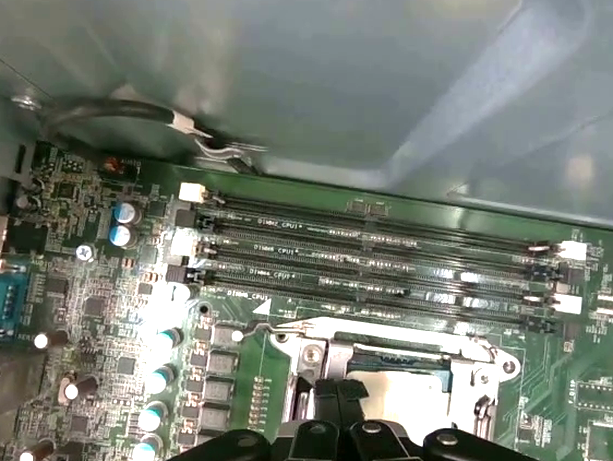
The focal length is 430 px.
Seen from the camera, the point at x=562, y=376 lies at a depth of 7 inches.
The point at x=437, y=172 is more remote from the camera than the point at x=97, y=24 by 2 inches.
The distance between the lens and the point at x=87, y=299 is 7 inches.
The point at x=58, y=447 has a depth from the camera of 6 inches.
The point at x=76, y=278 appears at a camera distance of 7 inches.
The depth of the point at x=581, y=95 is 3 inches.
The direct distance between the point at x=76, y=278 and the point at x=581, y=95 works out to 7 inches.
